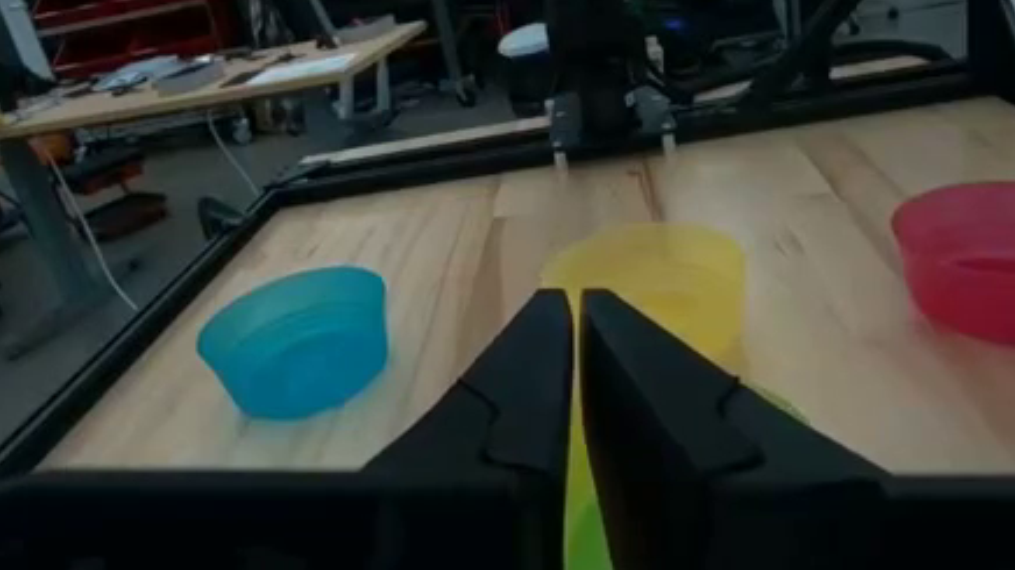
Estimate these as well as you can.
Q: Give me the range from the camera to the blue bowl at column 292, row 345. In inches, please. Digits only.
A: 18.6
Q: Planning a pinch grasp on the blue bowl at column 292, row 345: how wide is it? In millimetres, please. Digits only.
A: 104
